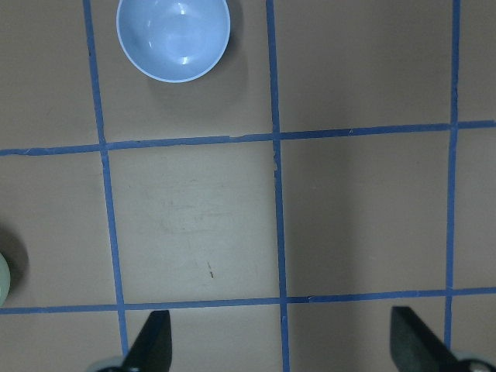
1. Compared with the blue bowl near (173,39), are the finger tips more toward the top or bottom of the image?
bottom
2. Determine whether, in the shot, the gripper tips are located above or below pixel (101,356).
above
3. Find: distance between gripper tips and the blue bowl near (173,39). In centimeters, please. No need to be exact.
around 41 centimetres
